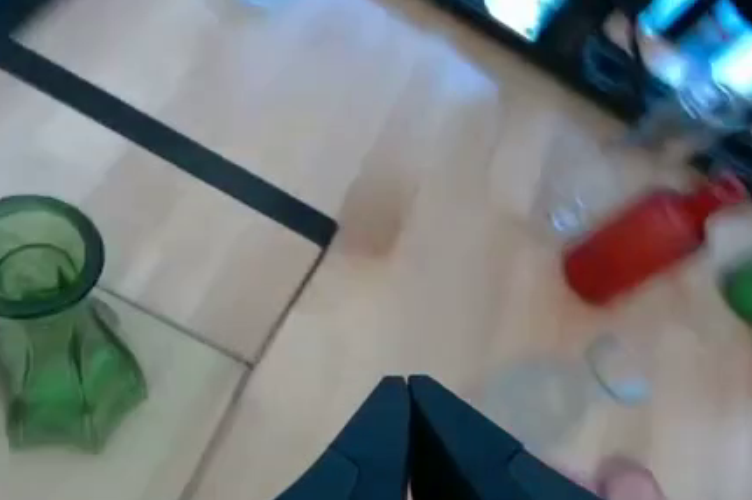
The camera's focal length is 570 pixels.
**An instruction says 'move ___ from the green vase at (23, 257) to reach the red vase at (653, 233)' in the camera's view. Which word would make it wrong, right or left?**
Left

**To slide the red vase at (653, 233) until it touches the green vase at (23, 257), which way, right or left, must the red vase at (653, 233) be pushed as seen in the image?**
Left

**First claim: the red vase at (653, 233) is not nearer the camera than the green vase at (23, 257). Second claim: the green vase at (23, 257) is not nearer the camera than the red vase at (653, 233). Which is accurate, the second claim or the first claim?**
The first claim

